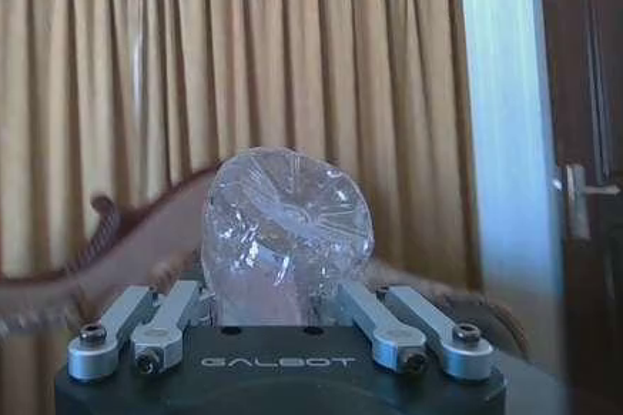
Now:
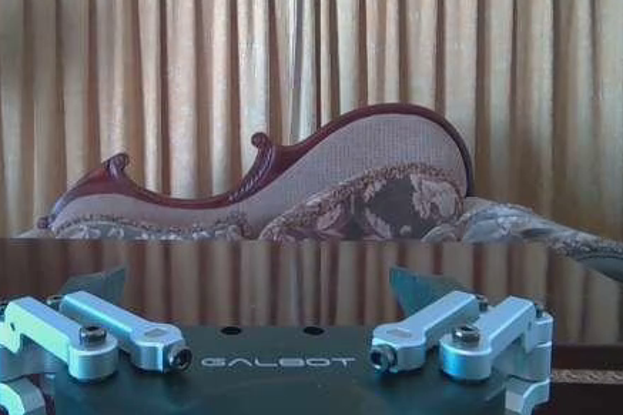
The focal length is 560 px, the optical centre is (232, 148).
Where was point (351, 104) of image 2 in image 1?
[202, 162]
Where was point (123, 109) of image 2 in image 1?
out of view
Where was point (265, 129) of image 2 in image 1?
[109, 191]
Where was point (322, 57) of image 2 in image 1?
[171, 113]
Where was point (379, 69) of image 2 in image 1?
[230, 124]
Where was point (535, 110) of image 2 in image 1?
[380, 162]
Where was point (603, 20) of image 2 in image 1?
[432, 77]
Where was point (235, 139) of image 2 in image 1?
[77, 203]
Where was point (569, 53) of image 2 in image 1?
[406, 107]
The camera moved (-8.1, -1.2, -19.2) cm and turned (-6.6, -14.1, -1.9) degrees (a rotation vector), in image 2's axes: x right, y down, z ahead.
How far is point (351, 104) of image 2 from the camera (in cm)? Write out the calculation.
Match in image 1: (202, 162)
Lens distortion: small
Corrected for the turn = (202, 162) rotated by (6.6, 14.1, 1.9) degrees = (342, 98)
Parallax in x = 342 - 351 = -9 px, too small to triangulate
Depth ≈ 270.7 cm
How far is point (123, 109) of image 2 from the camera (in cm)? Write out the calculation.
Match in image 1: out of view, so can't triangulate
Depth ≈ 276.0 cm
